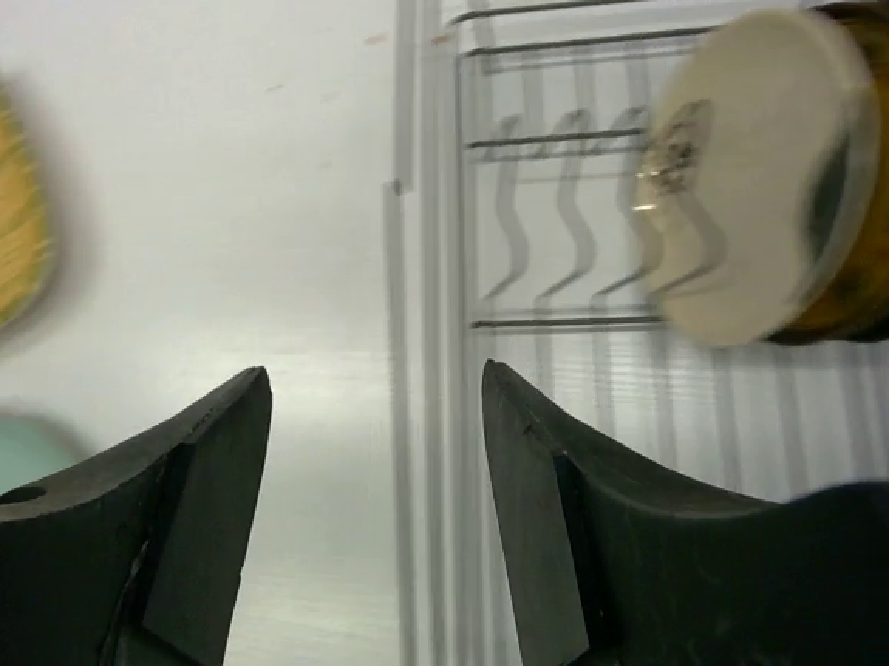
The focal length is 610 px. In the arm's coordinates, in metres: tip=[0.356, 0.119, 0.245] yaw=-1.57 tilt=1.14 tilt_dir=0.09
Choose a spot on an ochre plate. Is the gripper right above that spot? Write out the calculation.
Ochre plate: pixel (855, 241)
Going straight down, the gripper lands at: (457, 427)
Offset right in the picture ≈ 0.162 m
Offset up in the picture ≈ 0.058 m
Picture right, in the arm's axes = (cos(yaw), sin(yaw)) = (cos(-1.57), sin(-1.57)) = (0.001, -1.000)
Picture up, in the arm's axes = (-sin(yaw), cos(yaw)) = (1.000, 0.001)
Move = offset right × picture right + offset up × picture up = 0.162 × (0.001, -1.000) + 0.058 × (1.000, 0.001) = (0.058, -0.162) m
Target = tip + move = (0.356, 0.119) + (0.058, -0.162) = (0.414, -0.043) m
Length of the move = √(0.058² + (-0.162)²) = 0.172 m
Lined up (within 0.02 m)? 0.172 ≥ 0.02, so no
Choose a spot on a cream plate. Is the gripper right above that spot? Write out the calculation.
Cream plate: pixel (747, 172)
Going straight down, the gripper lands at: (457, 427)
Offset right in the picture ≈ 0.137 m
Offset up in the picture ≈ 0.099 m
Picture right, in the arm's axes = (cos(yaw), sin(yaw)) = (cos(-1.57), sin(-1.57)) = (0.001, -1.000)
Picture up, in the arm's axes = (-sin(yaw), cos(yaw)) = (1.000, 0.001)
Move = offset right × picture right + offset up × picture up = 0.137 × (0.001, -1.000) + 0.099 × (1.000, 0.001) = (0.099, -0.137) m
Target = tip + move = (0.356, 0.119) + (0.099, -0.137) = (0.455, -0.018) m
Length of the move = √(0.099² + (-0.137)²) = 0.169 m
Lined up (within 0.02 m)? 0.169 ≥ 0.02, so no
